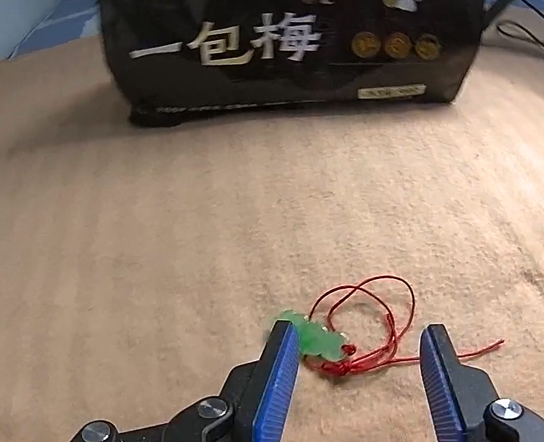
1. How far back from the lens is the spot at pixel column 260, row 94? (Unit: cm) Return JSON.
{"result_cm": 23.6}
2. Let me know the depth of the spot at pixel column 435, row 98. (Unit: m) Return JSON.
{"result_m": 0.248}
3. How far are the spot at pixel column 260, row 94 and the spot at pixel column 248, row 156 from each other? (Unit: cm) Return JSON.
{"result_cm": 4.4}
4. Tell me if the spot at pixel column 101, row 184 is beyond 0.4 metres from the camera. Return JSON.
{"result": false}
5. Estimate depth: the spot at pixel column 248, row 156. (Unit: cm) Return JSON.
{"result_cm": 22.2}
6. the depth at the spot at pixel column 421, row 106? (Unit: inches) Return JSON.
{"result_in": 9.8}
